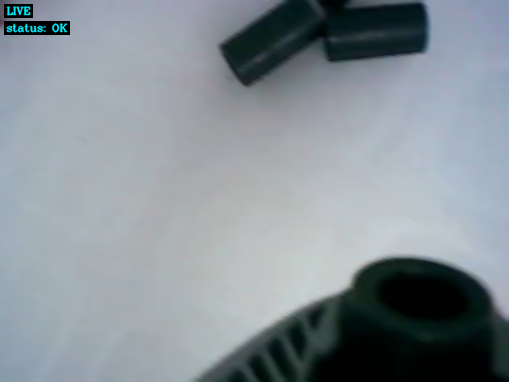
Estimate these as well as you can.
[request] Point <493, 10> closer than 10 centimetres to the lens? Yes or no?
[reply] no
